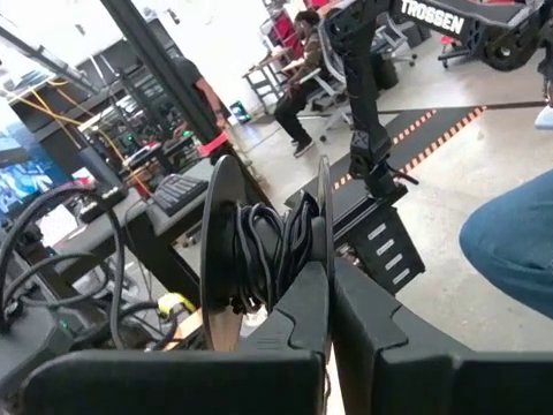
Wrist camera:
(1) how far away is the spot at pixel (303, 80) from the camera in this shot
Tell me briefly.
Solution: That's 379 centimeters.
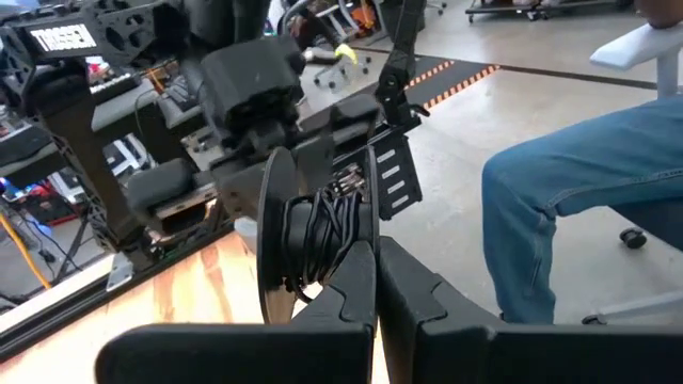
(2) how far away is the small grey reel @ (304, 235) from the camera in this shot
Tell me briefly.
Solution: That's 12 centimeters.
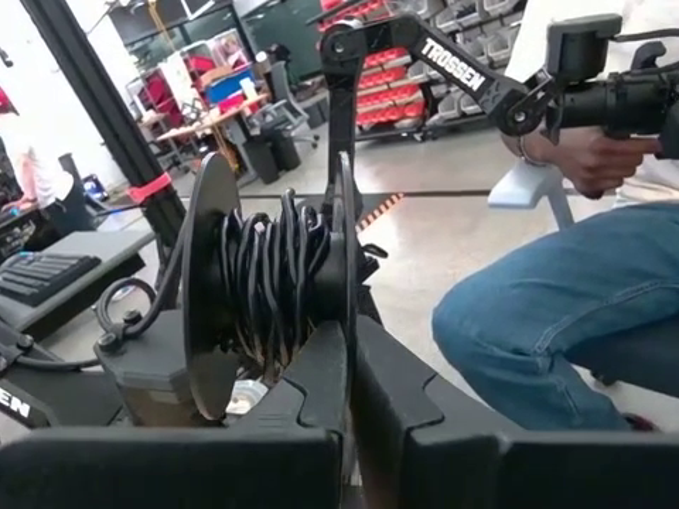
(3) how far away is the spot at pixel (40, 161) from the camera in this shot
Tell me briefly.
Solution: That's 288 centimeters.
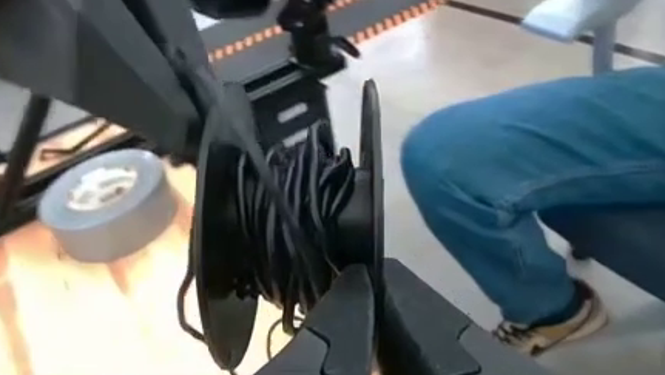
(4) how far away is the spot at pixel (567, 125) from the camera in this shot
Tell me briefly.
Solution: That's 67 centimeters.
